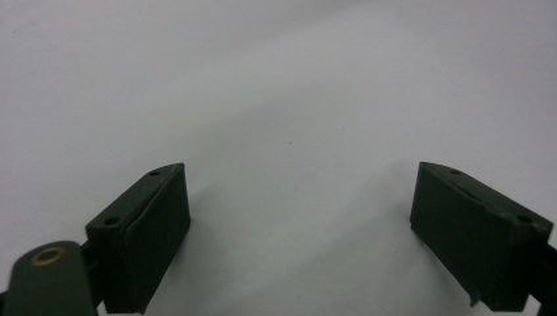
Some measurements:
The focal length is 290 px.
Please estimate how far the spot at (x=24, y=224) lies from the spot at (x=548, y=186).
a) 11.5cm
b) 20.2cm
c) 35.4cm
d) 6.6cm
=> b)
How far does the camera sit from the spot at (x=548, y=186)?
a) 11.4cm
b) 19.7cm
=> a)
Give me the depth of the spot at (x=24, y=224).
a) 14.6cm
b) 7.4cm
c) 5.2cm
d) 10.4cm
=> d)
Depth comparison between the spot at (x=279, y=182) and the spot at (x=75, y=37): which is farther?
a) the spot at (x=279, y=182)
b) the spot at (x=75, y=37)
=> b)
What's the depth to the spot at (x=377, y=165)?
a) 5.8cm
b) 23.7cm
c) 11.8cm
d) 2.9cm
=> c)
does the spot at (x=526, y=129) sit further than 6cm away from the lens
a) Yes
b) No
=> a)
